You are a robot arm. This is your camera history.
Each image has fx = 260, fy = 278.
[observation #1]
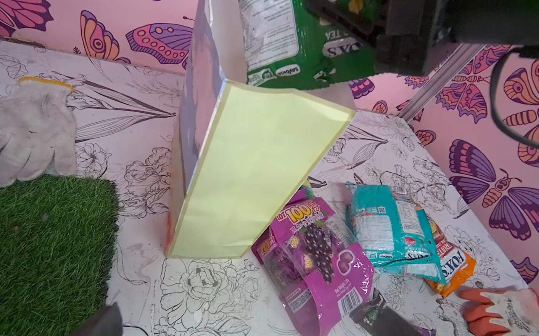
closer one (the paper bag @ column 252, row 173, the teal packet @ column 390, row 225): paper bag
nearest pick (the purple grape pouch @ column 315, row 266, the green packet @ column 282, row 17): green packet
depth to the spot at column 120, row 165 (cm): 39.3
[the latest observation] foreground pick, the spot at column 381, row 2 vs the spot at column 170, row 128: spot at column 381, row 2
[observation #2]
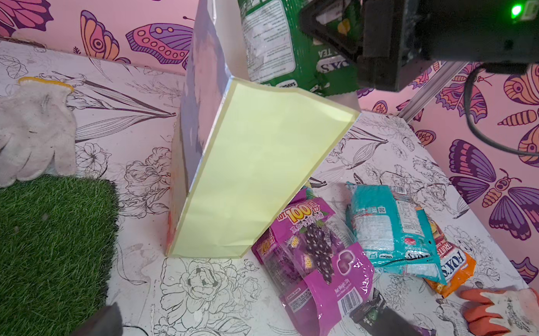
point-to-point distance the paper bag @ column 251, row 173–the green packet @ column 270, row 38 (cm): 11.5
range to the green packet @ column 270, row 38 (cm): 23.6
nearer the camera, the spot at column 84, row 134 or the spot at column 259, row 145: spot at column 259, row 145
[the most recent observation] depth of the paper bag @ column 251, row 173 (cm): 23.3
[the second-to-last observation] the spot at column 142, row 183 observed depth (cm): 38.9
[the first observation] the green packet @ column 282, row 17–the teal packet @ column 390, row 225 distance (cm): 39.1
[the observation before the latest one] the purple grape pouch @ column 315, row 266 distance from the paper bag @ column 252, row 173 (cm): 18.7
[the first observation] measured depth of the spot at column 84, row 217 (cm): 31.4
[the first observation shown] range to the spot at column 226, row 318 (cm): 32.7
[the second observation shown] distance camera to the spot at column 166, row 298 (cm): 31.1
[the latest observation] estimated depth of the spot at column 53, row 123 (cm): 37.5
